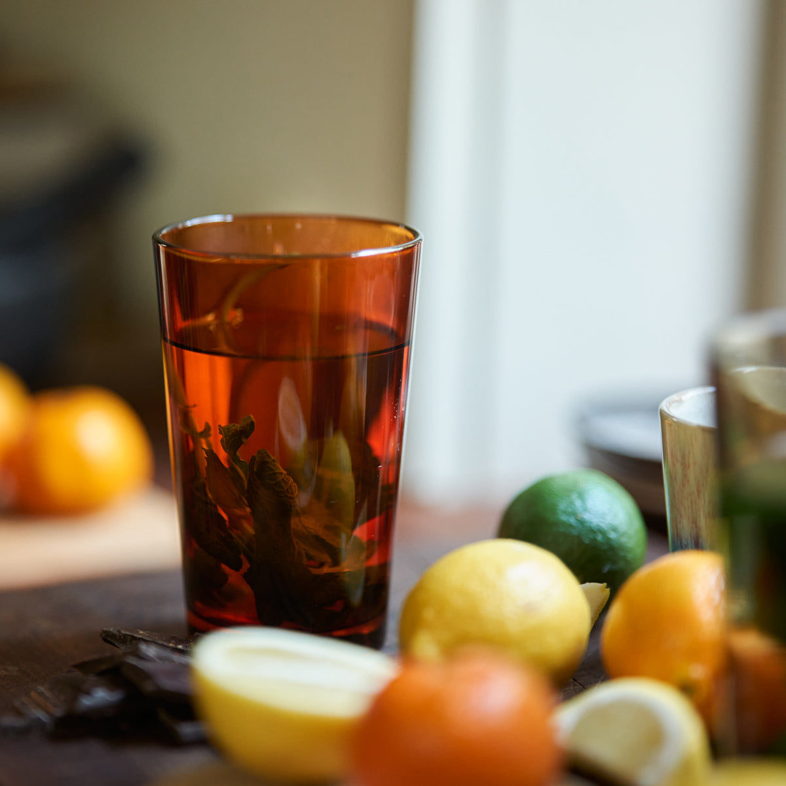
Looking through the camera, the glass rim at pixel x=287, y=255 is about 488mm away.
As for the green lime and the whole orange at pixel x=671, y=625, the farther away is the green lime.
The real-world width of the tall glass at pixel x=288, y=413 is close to 78mm.
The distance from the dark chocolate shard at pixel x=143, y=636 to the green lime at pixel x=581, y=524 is 154mm.
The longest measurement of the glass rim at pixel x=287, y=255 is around 91mm.
